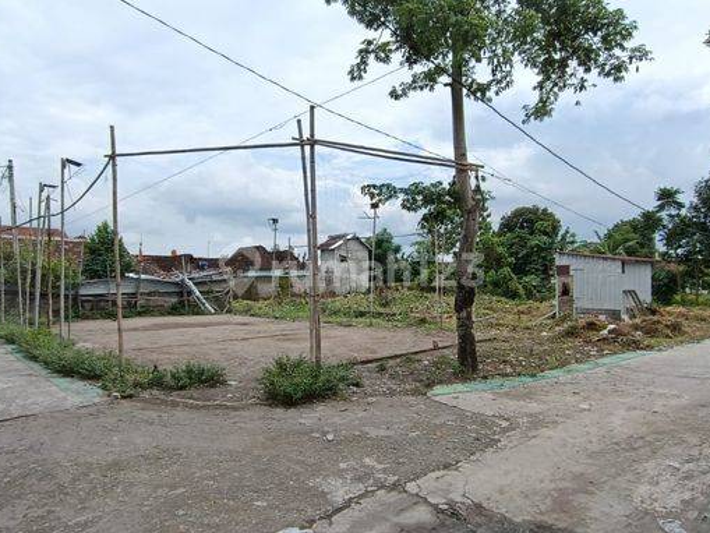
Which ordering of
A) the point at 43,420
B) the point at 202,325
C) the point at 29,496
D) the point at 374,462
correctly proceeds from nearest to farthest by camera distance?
the point at 29,496, the point at 374,462, the point at 43,420, the point at 202,325

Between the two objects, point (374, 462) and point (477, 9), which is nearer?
point (374, 462)

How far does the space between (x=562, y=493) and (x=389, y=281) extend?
29141 millimetres

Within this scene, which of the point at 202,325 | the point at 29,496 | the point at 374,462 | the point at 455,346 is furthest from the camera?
the point at 202,325

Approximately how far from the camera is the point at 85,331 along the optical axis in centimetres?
1641

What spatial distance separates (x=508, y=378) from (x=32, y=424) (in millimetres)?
6370

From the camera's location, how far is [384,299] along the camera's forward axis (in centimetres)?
2289

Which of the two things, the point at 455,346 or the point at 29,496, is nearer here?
the point at 29,496

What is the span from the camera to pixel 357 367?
8.65 meters

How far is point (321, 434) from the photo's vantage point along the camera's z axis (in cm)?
512

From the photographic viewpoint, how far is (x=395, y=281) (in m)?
33.3

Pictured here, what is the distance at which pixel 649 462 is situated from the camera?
4422 mm

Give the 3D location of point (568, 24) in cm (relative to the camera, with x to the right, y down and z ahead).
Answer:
(311, -353, 750)

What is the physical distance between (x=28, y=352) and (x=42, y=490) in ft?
26.4

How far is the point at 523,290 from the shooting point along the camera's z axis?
2494cm

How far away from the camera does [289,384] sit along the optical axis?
20.4ft

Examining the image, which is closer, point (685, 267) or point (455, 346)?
point (455, 346)

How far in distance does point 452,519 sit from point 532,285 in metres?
23.3

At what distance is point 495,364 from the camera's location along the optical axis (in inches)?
350

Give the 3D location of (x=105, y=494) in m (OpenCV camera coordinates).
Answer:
(-1.81, 1.66, 3.69)

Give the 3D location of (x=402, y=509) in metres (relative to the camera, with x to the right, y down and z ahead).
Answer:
(0.33, 1.67, 3.50)

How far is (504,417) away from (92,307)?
71.7 feet

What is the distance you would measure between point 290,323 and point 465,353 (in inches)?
446
